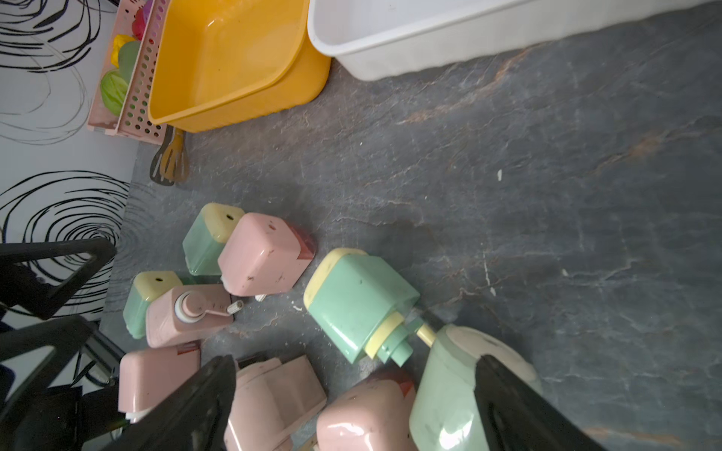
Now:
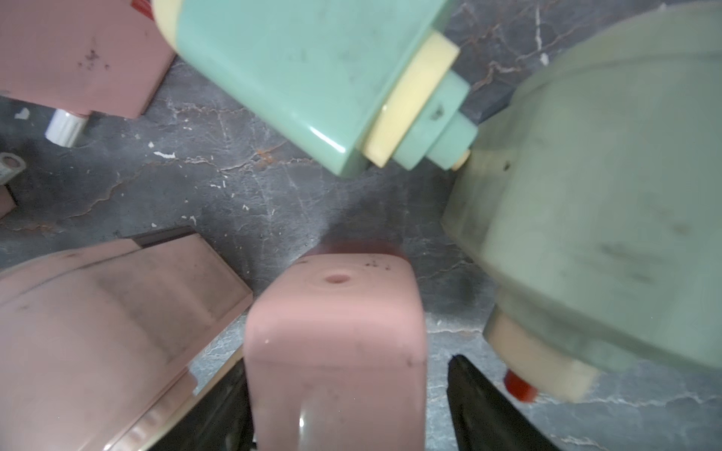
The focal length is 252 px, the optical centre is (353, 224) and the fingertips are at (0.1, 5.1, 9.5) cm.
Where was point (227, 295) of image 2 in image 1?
[313, 397]
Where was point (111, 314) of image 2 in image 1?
[269, 398]
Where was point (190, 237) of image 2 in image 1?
[301, 357]
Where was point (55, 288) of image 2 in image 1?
[255, 382]
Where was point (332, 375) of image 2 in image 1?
out of view
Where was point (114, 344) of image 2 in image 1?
[268, 413]
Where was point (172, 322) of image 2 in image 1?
[288, 407]
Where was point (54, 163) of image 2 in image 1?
[253, 304]
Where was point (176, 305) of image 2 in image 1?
[290, 398]
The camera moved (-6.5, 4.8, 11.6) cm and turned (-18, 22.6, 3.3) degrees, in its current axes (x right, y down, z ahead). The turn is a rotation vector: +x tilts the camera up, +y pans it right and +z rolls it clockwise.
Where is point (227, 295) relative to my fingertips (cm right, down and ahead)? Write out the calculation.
Same point in image 1: (313, 397)
Lens distortion: small, but non-square pixels can throw off triangulation
Estimated depth ≈ 13.2 cm
Right of the camera ≈ -6.6 cm
Down from the camera ≈ 3.5 cm
Offset = (right, down, depth) - fingertips = (-6.6, 3.5, 13.2) - (0.1, 5.1, 9.5) = (-6.7, -1.6, 3.7) cm
Would the fingertips close on that exact spot? no
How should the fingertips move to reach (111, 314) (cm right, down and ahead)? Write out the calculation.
Same point in image 1: (269, 398)
Lens distortion: small, but non-square pixels can throw off triangulation
Estimated depth ≈ 8.8 cm
Right of the camera ≈ -8.4 cm
Down from the camera ≈ 2.9 cm
Offset = (right, down, depth) - fingertips = (-8.4, 2.9, 8.8) - (0.1, 5.1, 9.5) = (-8.5, -2.2, -0.7) cm
Would the fingertips close on that exact spot? no
